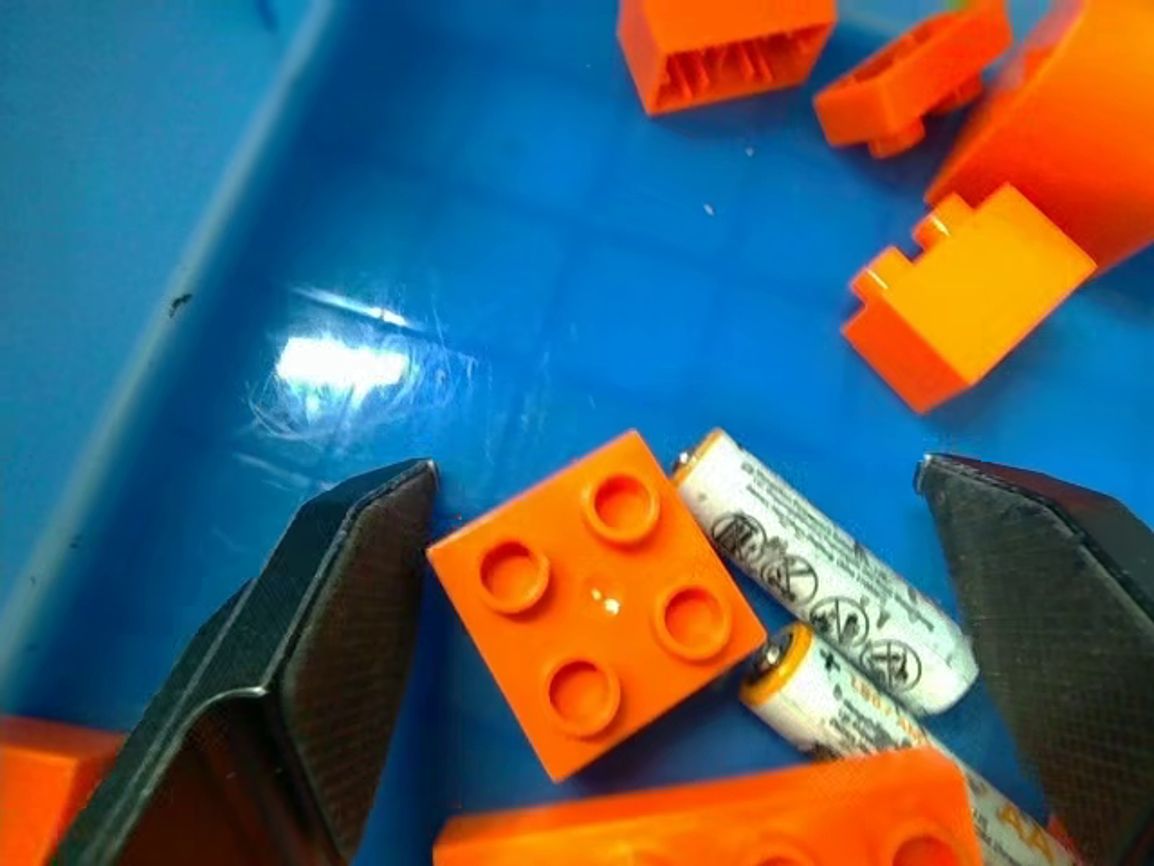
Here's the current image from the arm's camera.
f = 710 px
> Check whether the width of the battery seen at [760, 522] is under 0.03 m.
yes
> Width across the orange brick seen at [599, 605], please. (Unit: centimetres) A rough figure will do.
3
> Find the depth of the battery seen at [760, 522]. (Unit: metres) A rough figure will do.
0.10
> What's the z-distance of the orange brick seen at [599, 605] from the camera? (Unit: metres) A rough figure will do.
0.08
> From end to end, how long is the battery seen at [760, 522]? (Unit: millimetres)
49
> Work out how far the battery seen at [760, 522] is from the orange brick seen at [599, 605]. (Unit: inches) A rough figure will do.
1
